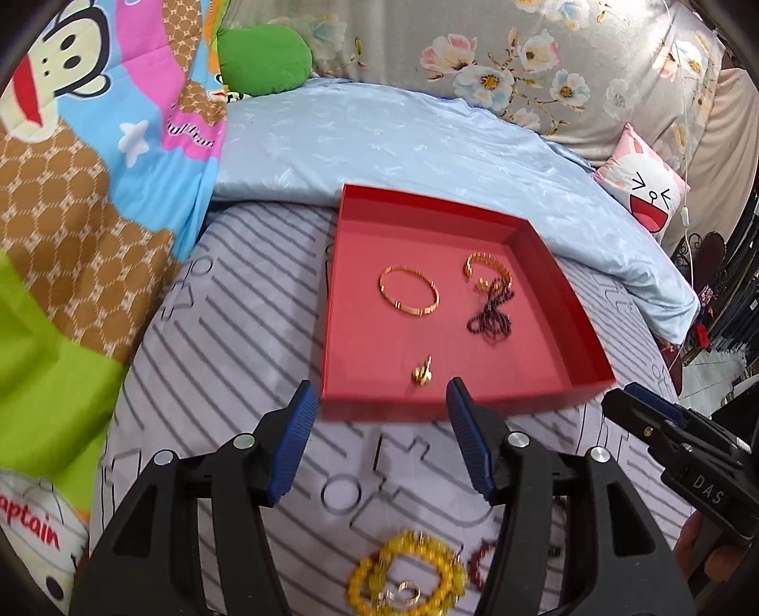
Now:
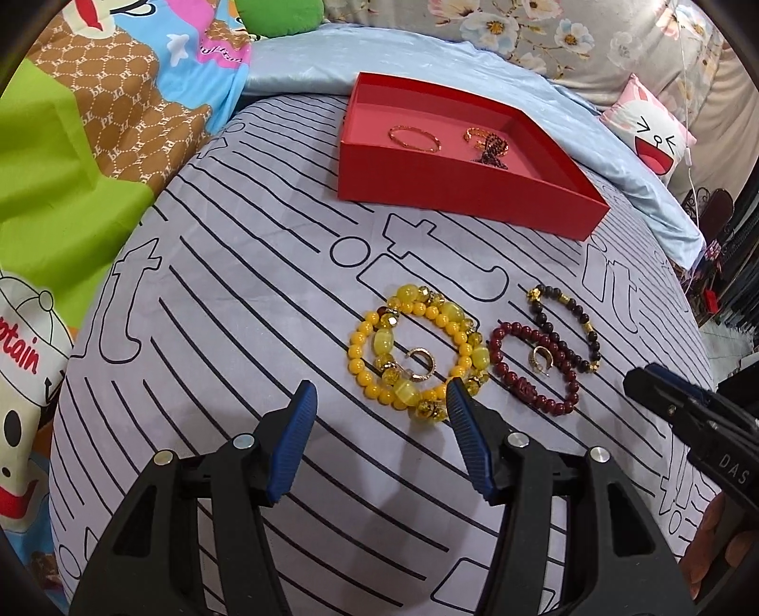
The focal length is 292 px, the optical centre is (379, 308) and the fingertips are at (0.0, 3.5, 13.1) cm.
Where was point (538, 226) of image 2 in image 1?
[537, 410]
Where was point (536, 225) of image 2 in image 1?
[536, 410]
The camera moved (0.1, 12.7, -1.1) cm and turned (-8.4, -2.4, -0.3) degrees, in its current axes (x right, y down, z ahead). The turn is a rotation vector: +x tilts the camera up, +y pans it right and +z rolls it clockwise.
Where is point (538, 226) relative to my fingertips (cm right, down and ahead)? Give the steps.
In image 1: (537, 410)
Lens distortion: too large to triangulate
Depth ≈ 22.2 cm
Right of the camera ≈ 13.9 cm
Down from the camera ≈ -7.1 cm
Offset = (right, down, depth) − fingertips = (13.9, -7.1, 22.2) − (0.0, 3.5, 13.1) = (13.9, -10.6, 9.1) cm
Would closing now pinch that exact spot? no
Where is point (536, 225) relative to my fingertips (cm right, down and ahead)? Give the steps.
In image 1: (536, 410)
Lens distortion: too large to triangulate
Depth ≈ 22.1 cm
Right of the camera ≈ 13.7 cm
Down from the camera ≈ -7.2 cm
Offset = (right, down, depth) − fingertips = (13.7, -7.2, 22.1) − (0.0, 3.5, 13.1) = (13.7, -10.7, 9.0) cm
Would closing now pinch that exact spot? no
